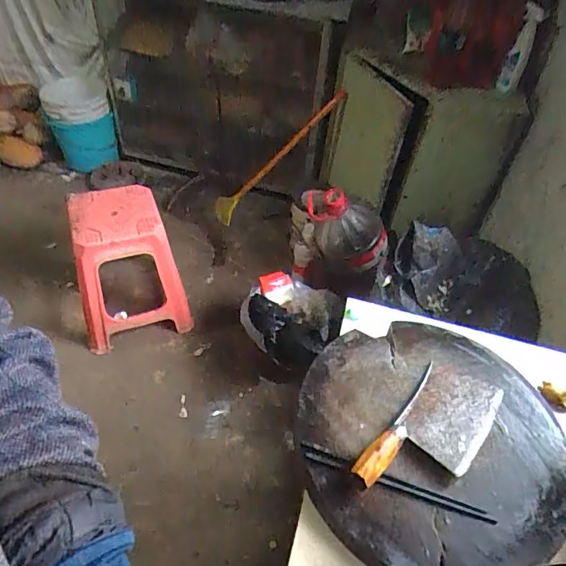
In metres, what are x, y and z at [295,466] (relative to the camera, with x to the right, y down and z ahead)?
(0.037, 0.554, 1.420)

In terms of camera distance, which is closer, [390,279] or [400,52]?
[390,279]

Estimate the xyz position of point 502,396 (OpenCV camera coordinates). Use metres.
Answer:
(0.317, 0.165, 0.681)

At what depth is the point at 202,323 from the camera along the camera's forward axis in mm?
1760

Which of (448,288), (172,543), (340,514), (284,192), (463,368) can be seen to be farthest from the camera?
(284,192)

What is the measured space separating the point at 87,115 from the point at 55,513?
244.1 cm

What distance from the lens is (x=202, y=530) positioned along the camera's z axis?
135.3 centimetres

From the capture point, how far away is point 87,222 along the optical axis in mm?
1523

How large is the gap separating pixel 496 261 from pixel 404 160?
21.26 inches

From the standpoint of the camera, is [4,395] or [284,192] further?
[284,192]

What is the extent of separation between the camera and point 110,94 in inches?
90.14

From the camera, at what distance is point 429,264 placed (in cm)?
125.2

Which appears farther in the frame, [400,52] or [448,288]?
[400,52]

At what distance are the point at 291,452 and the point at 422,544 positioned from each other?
93.2 cm

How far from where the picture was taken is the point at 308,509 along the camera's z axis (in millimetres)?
590

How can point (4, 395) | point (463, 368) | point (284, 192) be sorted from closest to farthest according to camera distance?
point (4, 395)
point (463, 368)
point (284, 192)

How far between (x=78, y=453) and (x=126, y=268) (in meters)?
1.609

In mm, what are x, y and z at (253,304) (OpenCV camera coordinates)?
(-93, 68, 1470)

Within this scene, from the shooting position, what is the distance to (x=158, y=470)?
4.676ft

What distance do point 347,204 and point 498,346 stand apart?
74.1cm

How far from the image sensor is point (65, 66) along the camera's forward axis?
2.443 m

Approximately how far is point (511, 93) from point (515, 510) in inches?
52.43

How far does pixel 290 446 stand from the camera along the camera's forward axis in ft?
4.722
